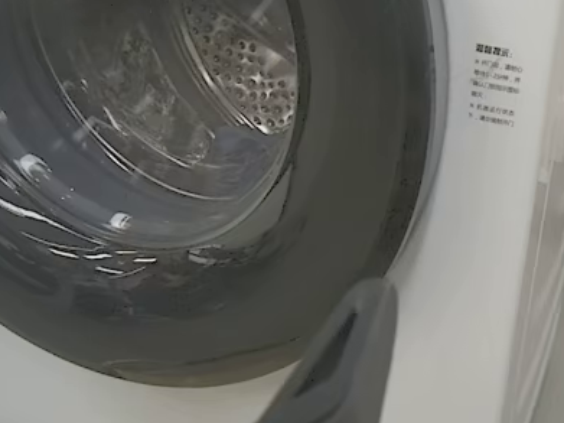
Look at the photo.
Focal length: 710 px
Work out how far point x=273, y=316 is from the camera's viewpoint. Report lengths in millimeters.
458

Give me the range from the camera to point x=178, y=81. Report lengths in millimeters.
504

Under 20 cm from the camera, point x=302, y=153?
no

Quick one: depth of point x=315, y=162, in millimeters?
421

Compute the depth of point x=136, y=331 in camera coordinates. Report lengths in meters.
0.524

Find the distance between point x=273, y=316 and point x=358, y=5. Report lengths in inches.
7.8

